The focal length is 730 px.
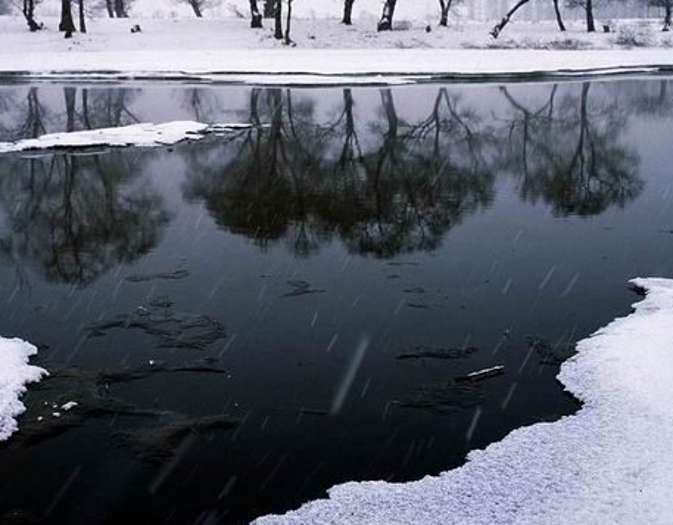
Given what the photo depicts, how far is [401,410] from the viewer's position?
5.43 meters

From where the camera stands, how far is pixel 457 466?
4777 millimetres

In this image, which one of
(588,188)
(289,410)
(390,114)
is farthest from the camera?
(390,114)

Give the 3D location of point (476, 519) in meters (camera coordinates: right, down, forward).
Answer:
(0.78, 1.43, 4.19)

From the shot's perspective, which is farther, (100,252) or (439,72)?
(439,72)

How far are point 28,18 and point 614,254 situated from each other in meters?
52.0

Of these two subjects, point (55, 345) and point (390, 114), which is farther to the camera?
point (390, 114)

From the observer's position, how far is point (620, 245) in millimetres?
9270

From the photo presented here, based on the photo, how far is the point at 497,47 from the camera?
46688 mm

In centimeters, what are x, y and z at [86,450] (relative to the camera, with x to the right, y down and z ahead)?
(-167, 124, 499)

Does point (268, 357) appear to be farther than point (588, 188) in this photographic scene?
No

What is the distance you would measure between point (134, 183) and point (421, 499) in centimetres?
937

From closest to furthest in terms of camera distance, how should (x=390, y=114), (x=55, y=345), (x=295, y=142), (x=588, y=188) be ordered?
(x=55, y=345)
(x=588, y=188)
(x=295, y=142)
(x=390, y=114)

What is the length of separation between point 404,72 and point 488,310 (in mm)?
27991

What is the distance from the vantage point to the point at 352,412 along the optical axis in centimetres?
541

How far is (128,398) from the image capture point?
221 inches

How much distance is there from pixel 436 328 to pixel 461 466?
2.21 metres

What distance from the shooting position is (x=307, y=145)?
15.9 meters

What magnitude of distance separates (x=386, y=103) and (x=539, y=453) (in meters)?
19.1

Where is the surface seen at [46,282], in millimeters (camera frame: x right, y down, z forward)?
(-3184, 211, 8066)

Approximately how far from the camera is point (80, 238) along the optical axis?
31.6 feet

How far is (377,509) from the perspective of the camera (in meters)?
4.29

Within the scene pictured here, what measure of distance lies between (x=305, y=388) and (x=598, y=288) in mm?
3733
